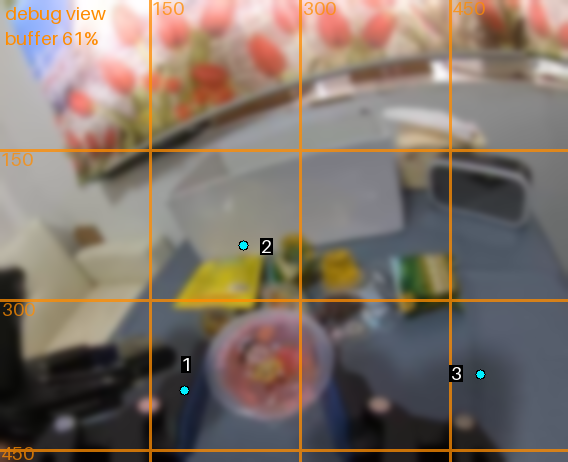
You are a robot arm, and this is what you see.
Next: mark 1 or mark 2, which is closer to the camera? mark 1
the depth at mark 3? 164 millimetres
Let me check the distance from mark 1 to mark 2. 312 millimetres
